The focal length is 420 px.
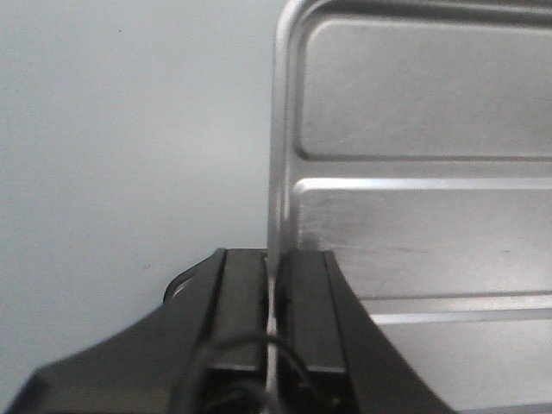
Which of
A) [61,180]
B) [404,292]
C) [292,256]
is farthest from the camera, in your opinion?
[61,180]

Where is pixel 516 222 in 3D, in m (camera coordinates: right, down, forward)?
(0.078, 0.011, 0.137)

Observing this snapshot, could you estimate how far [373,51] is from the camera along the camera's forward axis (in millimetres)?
115

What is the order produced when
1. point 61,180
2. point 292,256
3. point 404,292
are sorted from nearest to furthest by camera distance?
point 292,256 < point 404,292 < point 61,180

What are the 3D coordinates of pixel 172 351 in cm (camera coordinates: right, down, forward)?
(-1.5, 2.6, 6.8)

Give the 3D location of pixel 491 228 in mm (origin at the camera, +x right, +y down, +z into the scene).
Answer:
(70, 13, 137)

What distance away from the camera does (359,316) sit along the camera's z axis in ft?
0.281

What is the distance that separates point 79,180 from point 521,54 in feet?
3.082

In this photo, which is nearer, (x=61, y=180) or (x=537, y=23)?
(x=537, y=23)

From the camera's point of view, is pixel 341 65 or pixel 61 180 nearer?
pixel 341 65

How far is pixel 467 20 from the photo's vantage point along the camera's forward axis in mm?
116

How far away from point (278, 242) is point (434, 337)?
0.065 meters

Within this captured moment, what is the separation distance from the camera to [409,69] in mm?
118

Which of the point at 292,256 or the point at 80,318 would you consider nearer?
the point at 292,256

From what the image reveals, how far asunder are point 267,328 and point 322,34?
74 millimetres

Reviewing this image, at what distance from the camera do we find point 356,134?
12.1 cm

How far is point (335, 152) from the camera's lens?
0.122 m

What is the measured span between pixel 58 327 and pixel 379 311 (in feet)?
3.172

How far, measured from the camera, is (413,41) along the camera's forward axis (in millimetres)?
116

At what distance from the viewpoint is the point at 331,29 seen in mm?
112

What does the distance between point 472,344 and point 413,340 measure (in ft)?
0.069

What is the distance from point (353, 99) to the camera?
0.386 ft
